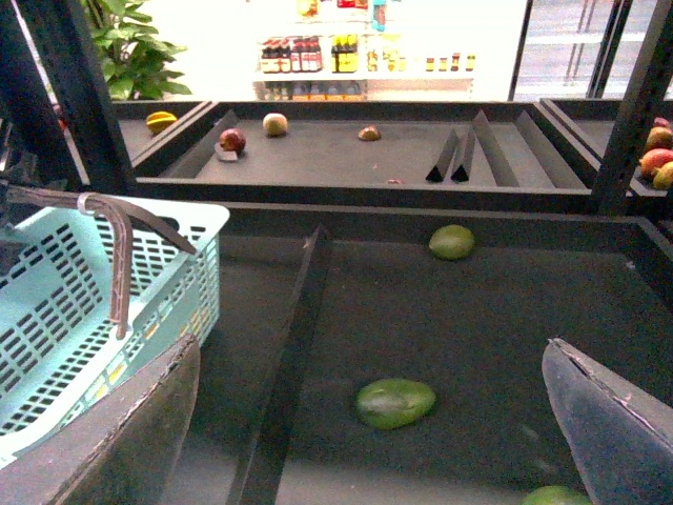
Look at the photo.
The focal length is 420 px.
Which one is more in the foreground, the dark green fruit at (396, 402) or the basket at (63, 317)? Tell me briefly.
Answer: Going with the dark green fruit.
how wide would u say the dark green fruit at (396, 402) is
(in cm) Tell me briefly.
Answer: I'd estimate 6.0cm.
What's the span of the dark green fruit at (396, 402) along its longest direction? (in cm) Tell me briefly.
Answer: Maybe 9.9cm.
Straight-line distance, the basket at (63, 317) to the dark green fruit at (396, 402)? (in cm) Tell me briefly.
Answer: My estimate is 52.1cm.
